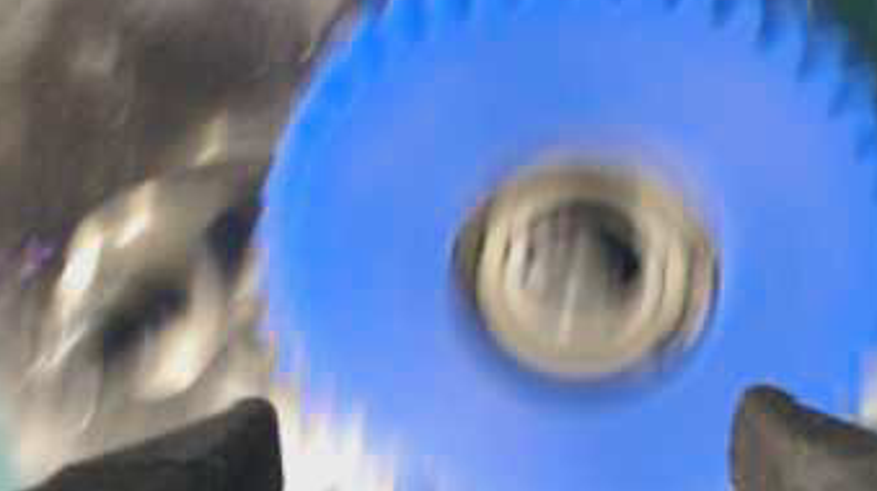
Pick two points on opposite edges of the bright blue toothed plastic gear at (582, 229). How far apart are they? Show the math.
Real span ~ 7.9 cm
Edges: (349, 415), (834, 29)
Span in pixels = sqrt((834 - 349)**2 + (415 - 29)**2) = 620 px
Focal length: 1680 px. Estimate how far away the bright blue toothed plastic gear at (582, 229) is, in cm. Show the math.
Distance = focal length * real span / span in pixels = 1680 * 7.9 / 620 = 21.4 cm
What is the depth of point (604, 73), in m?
0.20
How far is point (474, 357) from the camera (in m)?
0.22
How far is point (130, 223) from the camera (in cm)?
25.5
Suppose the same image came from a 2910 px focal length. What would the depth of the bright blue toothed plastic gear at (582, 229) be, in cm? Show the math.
Distance = focal length * real span / span in pixels = 2910 * 7.9 / 620 = 37.1 cm
